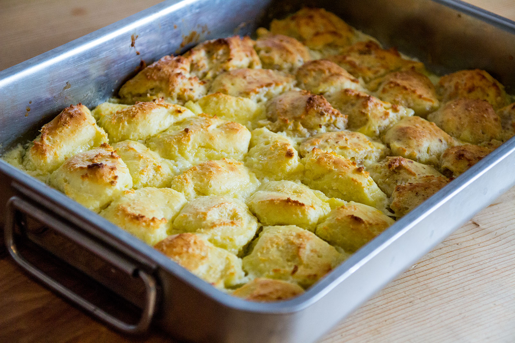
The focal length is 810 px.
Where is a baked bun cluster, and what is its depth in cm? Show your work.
Location: (269, 152)
Opposite edges: (6, 159), (514, 115)
Apparent span = √((514 - 6)² + (159 - 115)²) = 510 px
Real span ≈ 36.6 cm
Distance from the camera = focal length · real span / apparent span = 810 · 36.6 / 510 = 58.1 cm
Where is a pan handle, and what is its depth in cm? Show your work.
Location: (94, 248)
Opposite edges: (7, 215), (151, 319)
Apparent span = √((151 - 7)² + (319 - 215)²) = 178 px
Real span ≈ 10.2 cm
Distance from the camera = focal length · real span / apparent span = 810 · 10.2 / 178 = 46.4 cm
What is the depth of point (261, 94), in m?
0.649
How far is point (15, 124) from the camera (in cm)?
57.2
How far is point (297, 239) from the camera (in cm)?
49.9
